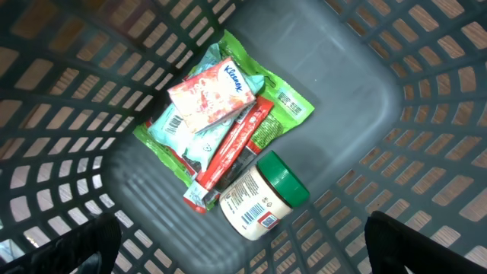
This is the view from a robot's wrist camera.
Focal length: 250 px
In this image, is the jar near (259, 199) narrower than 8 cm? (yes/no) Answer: Yes.
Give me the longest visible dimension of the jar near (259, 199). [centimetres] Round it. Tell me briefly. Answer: Lengthwise, the jar near (259, 199) comes in at around 9 cm.
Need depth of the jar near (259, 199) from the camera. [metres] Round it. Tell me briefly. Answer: The depth of the jar near (259, 199) is 0.25 m.
